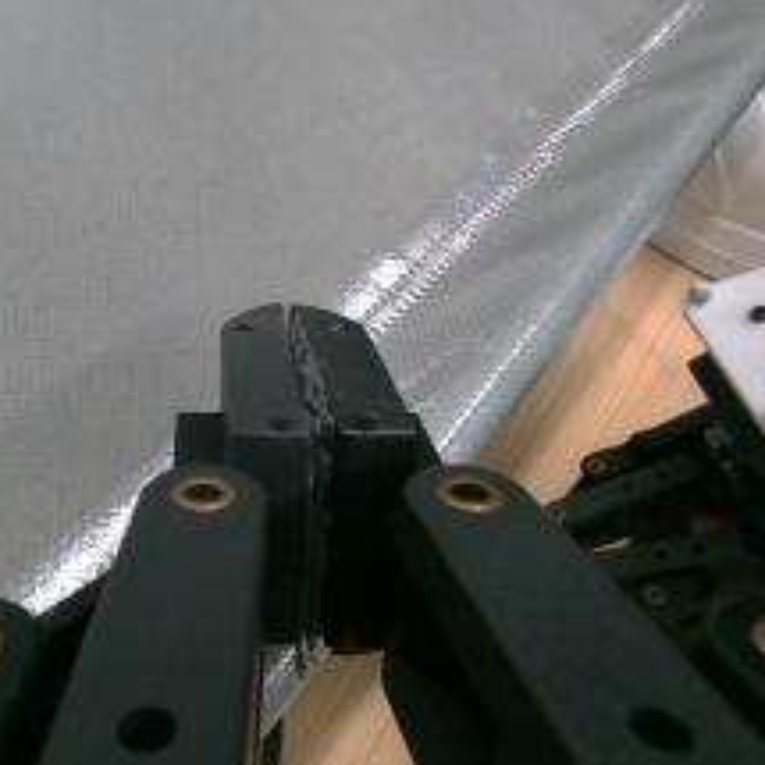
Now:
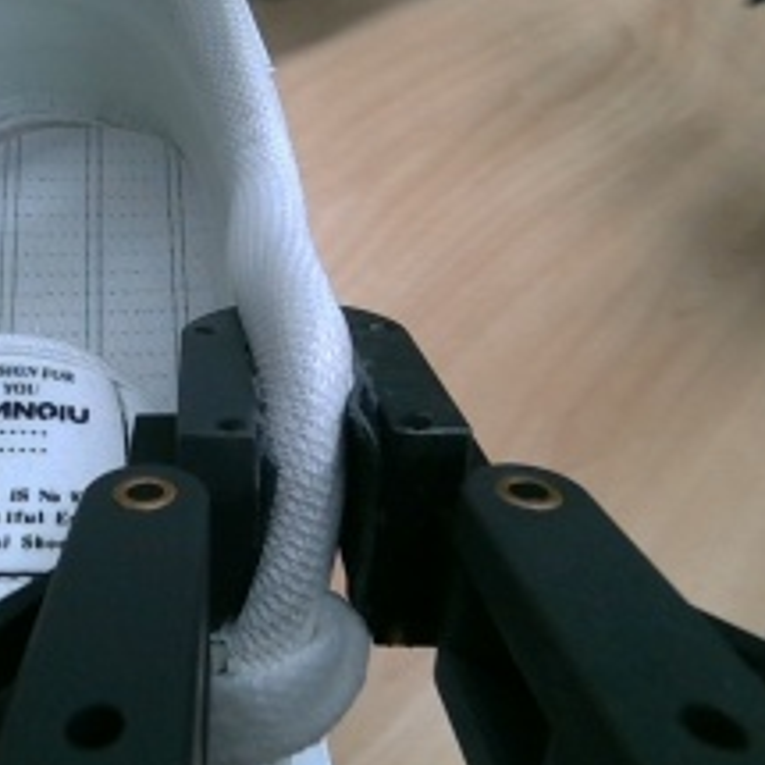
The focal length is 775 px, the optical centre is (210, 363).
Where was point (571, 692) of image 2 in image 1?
on the gripper
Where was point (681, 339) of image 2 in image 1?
out of view
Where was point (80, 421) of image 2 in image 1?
out of view
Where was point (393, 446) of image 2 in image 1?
on the gripper
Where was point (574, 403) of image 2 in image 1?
out of view
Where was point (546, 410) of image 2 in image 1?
out of view
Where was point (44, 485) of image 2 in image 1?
out of view
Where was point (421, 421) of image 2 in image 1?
on the gripper
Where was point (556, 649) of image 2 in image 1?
on the gripper
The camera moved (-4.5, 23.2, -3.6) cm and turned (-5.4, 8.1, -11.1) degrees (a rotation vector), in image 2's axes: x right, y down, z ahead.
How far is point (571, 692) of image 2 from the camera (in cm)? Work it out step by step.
Match in image 1: it moves with the camera, so can't triangulate
Depth ≈ 5.3 cm
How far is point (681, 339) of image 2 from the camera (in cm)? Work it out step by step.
Match in image 1: out of view, so can't triangulate
Depth ≈ 35.1 cm
